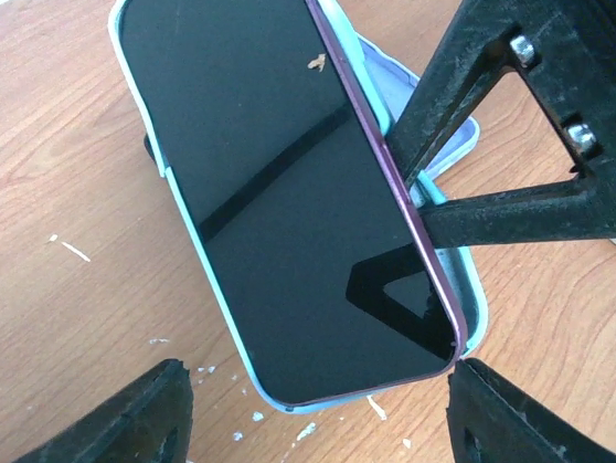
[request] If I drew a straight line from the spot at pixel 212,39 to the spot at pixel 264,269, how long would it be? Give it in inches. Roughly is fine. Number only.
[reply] 3
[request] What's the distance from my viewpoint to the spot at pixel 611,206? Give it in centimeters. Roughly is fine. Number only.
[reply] 8
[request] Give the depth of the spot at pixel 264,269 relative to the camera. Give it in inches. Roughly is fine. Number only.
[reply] 5
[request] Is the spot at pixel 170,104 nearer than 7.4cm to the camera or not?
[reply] no
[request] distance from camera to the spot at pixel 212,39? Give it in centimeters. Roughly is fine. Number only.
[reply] 13
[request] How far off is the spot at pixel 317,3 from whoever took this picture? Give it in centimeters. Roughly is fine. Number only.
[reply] 11
